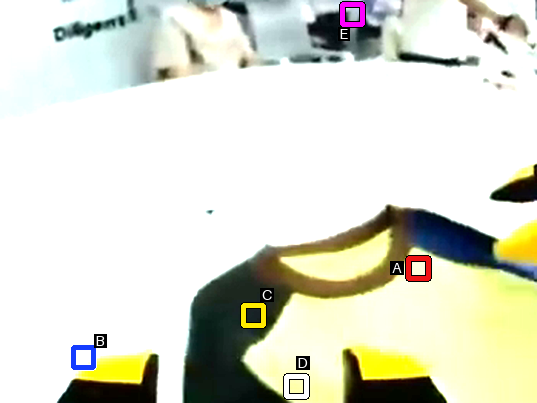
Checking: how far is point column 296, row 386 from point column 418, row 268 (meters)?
They're about 0.147 m apart.
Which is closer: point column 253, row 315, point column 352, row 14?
Looks like point column 253, row 315.
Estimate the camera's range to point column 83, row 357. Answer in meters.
I'd say 0.183 m.
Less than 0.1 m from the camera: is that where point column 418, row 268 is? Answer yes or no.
no
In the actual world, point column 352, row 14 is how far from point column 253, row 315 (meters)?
Around 2.427 m, point to point.
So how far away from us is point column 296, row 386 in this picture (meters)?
It's roughly 0.174 m from the lens.
